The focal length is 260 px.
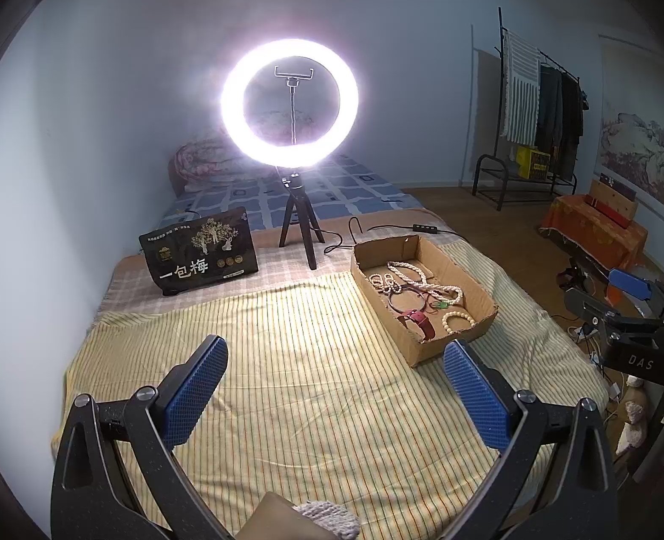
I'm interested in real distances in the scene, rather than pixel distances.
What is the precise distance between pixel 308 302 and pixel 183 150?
1033mm

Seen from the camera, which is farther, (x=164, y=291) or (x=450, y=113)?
(x=450, y=113)

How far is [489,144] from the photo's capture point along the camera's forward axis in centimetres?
194.6

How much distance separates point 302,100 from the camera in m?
1.44

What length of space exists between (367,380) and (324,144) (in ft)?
1.43

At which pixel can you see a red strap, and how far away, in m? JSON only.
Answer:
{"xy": [417, 321], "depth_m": 0.350}

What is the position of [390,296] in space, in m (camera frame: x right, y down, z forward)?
(0.109, 0.050, 0.480)

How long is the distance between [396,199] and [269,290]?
649 mm

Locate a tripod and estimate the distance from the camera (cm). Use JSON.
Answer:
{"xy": [297, 198], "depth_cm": 53.9}

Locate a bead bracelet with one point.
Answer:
[458,321]

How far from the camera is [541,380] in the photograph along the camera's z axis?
30.3 cm

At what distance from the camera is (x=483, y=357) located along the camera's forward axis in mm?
355

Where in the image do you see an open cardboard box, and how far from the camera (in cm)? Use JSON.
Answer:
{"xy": [432, 345], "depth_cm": 32.7}

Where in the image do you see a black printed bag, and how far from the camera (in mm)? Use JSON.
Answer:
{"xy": [198, 262], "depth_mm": 497}

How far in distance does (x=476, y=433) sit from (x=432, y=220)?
64.4cm

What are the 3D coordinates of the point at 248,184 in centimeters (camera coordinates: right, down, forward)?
(-39.8, -40.3, 115.2)

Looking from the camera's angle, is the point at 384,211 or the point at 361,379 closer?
the point at 361,379

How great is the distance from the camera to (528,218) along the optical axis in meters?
1.59

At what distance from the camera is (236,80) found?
0.34 m

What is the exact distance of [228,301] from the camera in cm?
48.1

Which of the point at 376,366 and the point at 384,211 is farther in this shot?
the point at 384,211

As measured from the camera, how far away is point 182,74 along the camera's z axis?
1.05 m
